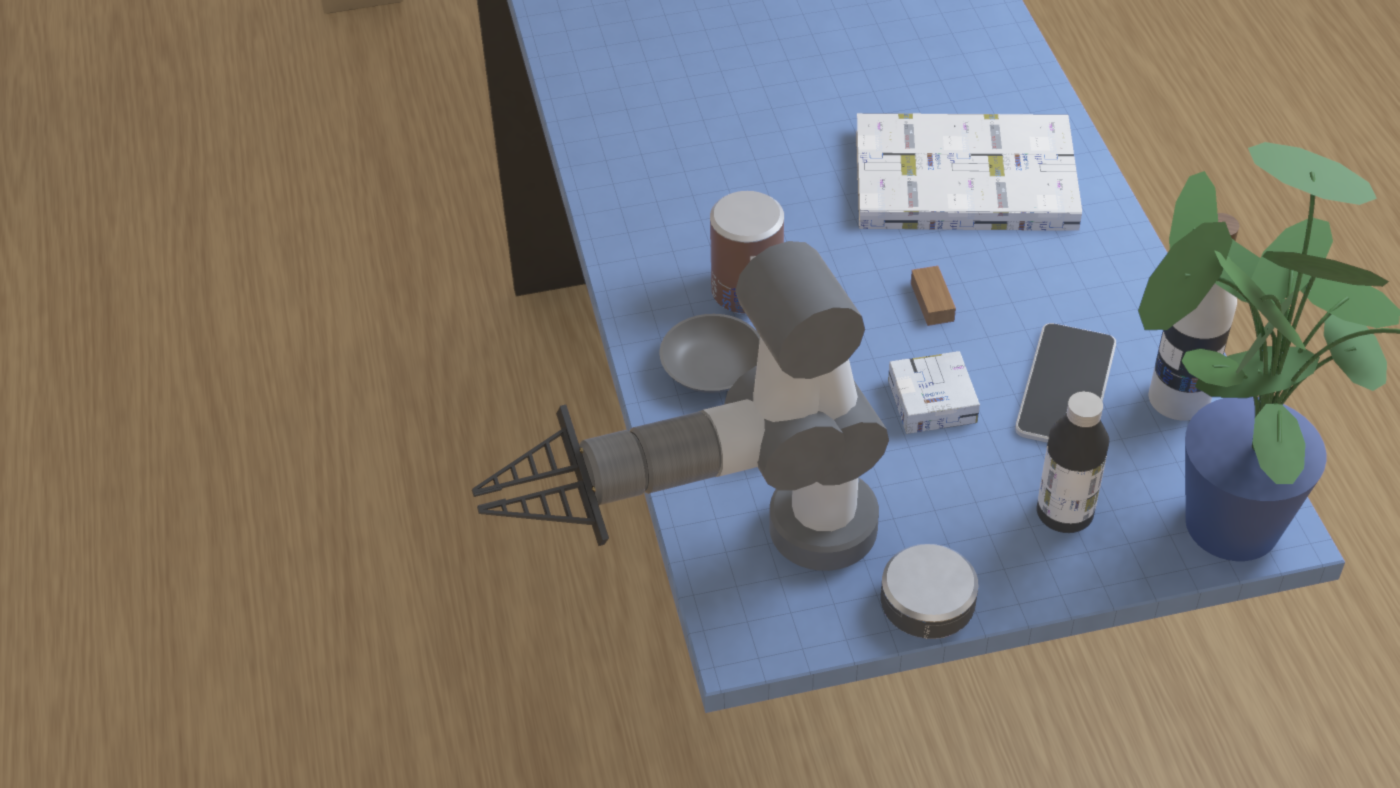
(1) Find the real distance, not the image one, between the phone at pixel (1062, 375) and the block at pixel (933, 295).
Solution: 16 cm
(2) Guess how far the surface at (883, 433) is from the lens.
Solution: 166 cm
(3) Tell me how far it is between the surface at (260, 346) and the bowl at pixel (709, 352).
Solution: 144 cm
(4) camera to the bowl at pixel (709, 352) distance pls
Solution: 194 cm
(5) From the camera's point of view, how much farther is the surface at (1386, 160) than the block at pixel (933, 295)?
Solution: 146 cm
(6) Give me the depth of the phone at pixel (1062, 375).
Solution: 191 cm
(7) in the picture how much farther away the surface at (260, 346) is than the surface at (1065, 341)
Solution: 124 cm
